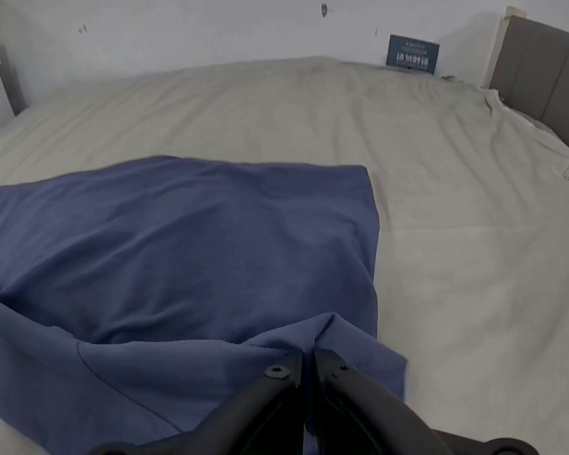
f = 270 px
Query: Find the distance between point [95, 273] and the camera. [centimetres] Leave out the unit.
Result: 22.6
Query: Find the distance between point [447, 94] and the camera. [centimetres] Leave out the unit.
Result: 54.9
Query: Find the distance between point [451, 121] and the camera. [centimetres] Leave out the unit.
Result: 42.2
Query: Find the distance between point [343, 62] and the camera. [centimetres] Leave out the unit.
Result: 72.9
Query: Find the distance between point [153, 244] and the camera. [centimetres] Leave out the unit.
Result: 24.3
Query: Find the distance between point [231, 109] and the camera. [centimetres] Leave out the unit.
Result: 46.7
